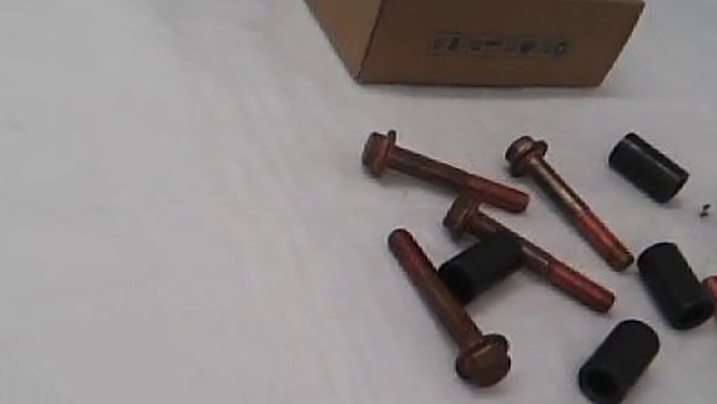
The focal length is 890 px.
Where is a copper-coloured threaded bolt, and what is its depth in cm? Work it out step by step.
Pixel: (524, 154)
Edge pixels: (512, 142), (631, 261)
Size in pixels = sqrt((631 - 512)^2 + (261 - 142)^2) = 168 px
Real size: about 7.6 cm
Distance from the camera = focal length * real size / size in pixels = 890 * 7.6 / 168 = 40.3 cm
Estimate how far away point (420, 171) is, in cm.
39.1
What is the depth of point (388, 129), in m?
0.429
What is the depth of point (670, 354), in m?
0.368
